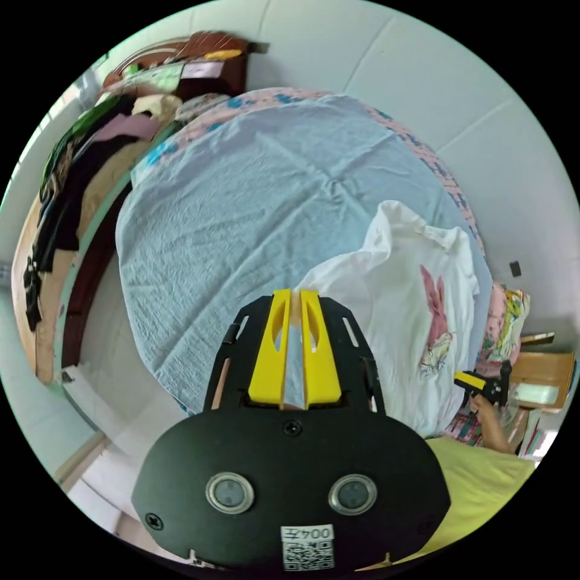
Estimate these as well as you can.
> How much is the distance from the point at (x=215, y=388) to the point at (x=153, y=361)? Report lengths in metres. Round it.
about 0.34 m
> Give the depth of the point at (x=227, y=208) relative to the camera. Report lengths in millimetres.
about 328 mm
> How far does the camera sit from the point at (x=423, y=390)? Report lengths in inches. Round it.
about 16 in
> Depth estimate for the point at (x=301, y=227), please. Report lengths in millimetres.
about 361 mm
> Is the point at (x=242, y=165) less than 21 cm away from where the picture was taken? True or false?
false
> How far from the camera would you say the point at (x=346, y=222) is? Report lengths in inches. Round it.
about 15 in
